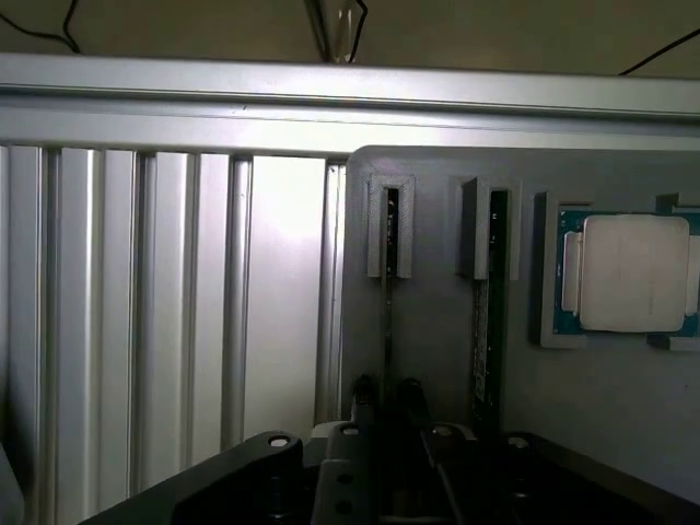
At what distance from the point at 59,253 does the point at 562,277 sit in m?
0.200

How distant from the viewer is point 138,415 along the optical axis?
0.181 meters

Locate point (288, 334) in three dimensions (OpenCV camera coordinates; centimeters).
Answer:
(-2.5, 2.7, 17.7)

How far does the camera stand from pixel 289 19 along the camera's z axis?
1.018m

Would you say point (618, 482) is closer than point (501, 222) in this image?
Yes

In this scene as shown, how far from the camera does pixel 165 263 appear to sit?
17.7cm

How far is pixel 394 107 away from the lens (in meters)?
0.174

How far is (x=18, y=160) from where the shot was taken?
17.6cm

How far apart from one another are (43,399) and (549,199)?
0.220 meters

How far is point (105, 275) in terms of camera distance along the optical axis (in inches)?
7.01

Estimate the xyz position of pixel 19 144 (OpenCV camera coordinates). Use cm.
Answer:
(-13.7, -5.1, 17.6)

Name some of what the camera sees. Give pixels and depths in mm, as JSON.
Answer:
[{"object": "flat grey fixture plate", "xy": [438, 349], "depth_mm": 167}, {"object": "ribbed aluminium bench", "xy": [143, 317], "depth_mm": 180}, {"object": "ram", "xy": [388, 329], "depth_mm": 165}, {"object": "grey slotted bracket", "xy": [391, 224], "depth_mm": 145}, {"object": "square silver processor chip", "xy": [634, 272], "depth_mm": 151}]

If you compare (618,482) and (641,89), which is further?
(641,89)

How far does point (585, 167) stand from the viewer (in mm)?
161

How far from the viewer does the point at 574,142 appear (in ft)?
0.543

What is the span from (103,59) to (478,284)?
0.174m

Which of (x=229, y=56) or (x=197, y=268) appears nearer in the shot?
(x=197, y=268)

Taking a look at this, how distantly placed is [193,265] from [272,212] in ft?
0.131
